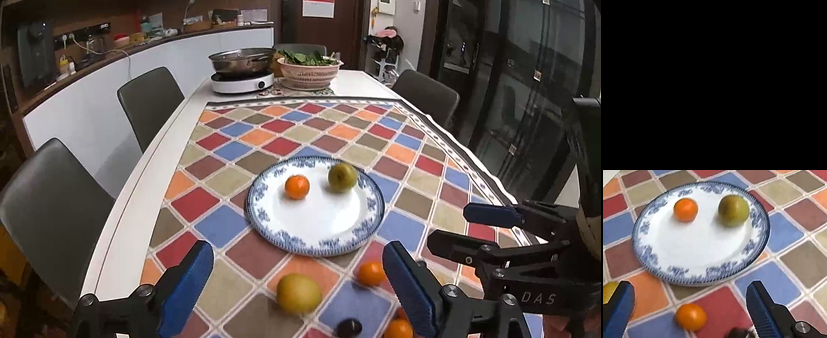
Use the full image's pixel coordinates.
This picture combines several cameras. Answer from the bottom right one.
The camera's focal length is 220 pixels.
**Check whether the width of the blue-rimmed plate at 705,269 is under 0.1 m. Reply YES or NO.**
NO

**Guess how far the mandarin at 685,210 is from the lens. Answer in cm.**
about 33.9 cm

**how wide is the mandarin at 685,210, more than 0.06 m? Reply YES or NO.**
NO

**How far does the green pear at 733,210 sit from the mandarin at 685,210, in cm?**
about 7.6 cm

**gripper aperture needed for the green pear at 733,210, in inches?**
about 1.9 in

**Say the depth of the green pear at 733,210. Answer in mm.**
about 308 mm

